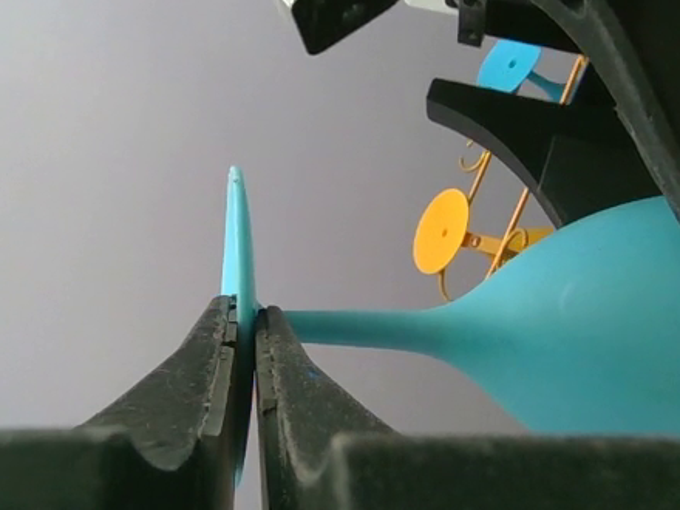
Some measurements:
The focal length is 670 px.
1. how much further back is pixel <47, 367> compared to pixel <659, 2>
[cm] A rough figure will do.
52 cm
